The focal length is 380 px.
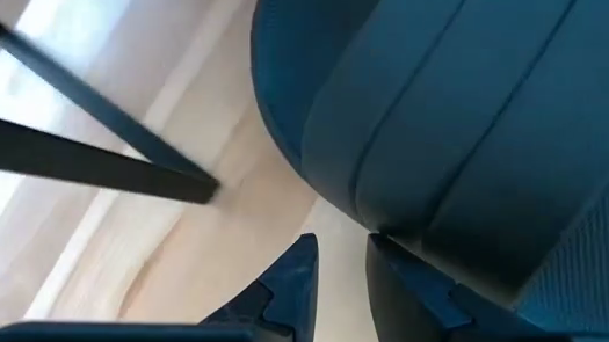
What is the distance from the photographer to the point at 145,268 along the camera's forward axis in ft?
0.549

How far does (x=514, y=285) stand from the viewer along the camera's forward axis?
0.302ft

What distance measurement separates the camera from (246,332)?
0.034m

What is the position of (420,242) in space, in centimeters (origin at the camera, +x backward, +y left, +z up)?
(-10.1, -3.1, -2.0)

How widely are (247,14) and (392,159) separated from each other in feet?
0.391

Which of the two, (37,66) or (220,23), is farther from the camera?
(37,66)

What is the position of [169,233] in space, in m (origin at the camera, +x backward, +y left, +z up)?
(-0.168, 0.061, -0.028)

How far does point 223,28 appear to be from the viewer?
18.6 centimetres

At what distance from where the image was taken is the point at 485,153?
9.6 cm

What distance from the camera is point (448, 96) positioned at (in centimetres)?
10.1

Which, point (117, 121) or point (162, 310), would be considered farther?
point (117, 121)

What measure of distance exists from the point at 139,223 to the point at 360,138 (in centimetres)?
11.8

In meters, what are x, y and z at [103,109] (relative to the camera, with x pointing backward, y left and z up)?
(-0.195, 0.105, 0.032)

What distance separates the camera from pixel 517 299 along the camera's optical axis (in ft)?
0.305

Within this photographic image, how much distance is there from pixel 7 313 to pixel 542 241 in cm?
23.3

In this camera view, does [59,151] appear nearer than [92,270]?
Yes

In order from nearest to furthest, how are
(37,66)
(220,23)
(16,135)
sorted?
1. (16,135)
2. (220,23)
3. (37,66)

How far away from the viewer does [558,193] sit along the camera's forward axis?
91 mm

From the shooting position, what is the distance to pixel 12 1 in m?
0.231

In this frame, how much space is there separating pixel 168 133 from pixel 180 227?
0.046 meters

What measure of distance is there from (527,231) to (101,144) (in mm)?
188

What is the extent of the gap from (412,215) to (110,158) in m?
0.084

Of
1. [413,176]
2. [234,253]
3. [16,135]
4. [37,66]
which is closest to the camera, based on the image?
[16,135]
